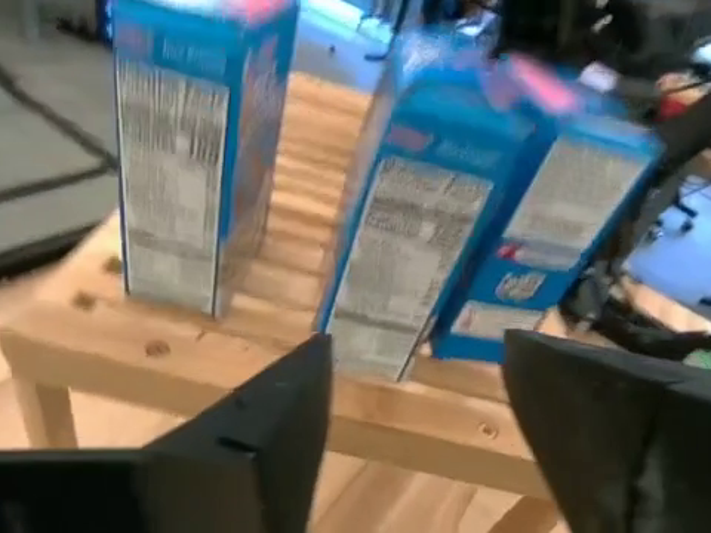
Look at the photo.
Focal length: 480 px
depth to point x=49, y=172: 1864 mm
camera range to point x=572, y=410: 73 mm
line length point x=572, y=410 to point x=58, y=438: 233 mm
measured depth of point x=239, y=412: 69 mm
point x=54, y=80 depth (from camera): 2508 mm
point x=58, y=438 z-depth: 222 mm
dist point x=239, y=412 to point x=6, y=68: 3132 mm
